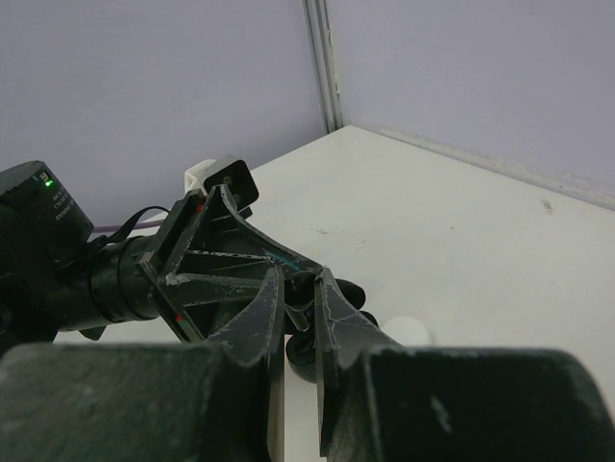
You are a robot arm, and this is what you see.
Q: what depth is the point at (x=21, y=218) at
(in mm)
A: 209 mm
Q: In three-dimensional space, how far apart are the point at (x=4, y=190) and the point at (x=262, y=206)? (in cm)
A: 42.1 cm
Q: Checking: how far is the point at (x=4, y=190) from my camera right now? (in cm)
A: 20.4 cm
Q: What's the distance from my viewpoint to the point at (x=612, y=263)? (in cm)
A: 38.4 cm
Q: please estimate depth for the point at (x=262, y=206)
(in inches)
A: 24.2 in
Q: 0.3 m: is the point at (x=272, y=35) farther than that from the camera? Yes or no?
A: yes
